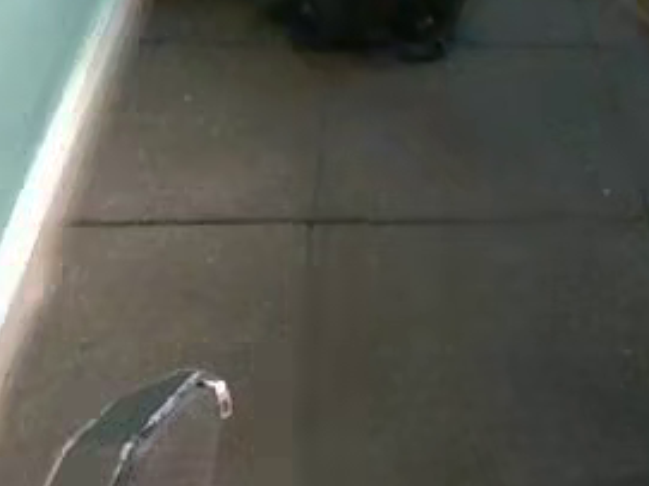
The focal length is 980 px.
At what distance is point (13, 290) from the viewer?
1.271 m

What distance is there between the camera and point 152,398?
0.325 ft

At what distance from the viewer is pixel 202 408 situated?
0.344 ft

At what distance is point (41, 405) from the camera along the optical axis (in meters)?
1.194

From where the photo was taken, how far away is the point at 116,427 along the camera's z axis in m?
0.092
